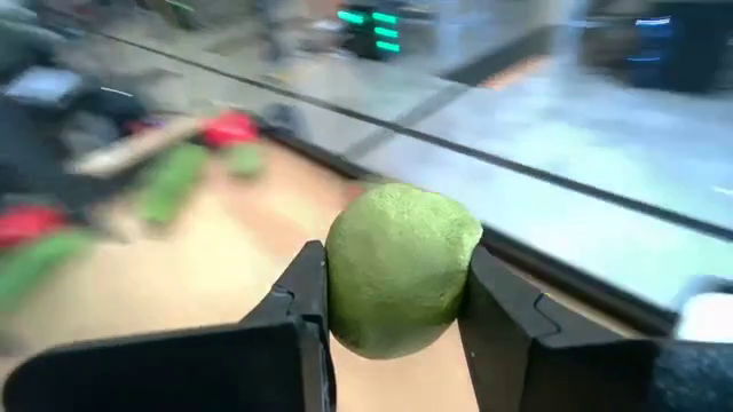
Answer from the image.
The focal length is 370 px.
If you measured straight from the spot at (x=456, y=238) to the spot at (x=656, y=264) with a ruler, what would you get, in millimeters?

Estimated: 1556 millimeters.

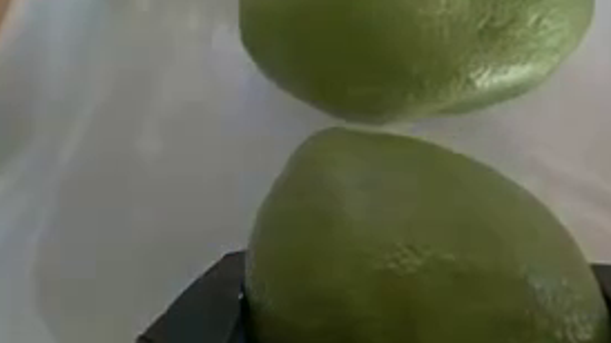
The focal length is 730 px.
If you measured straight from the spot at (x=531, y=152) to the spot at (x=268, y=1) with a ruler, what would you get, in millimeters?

Estimated: 69 millimeters.

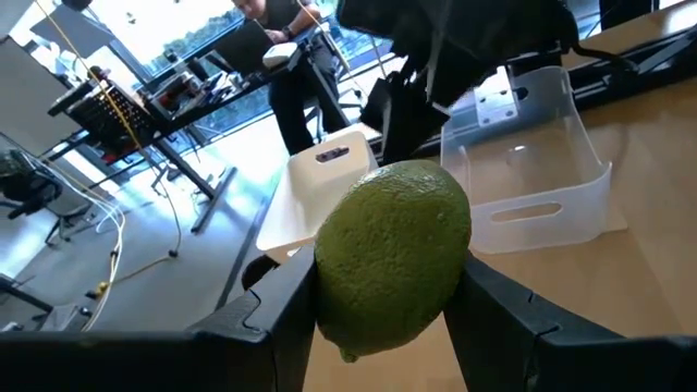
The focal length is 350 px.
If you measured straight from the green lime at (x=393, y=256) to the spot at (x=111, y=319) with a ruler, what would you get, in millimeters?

Estimated: 2895 millimeters.

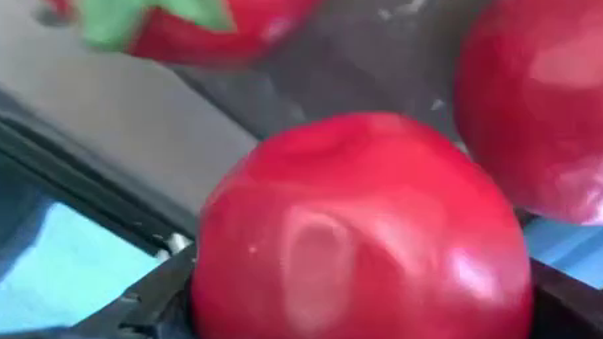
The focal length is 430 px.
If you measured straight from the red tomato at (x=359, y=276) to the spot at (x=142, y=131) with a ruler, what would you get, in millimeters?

Estimated: 133 millimeters.

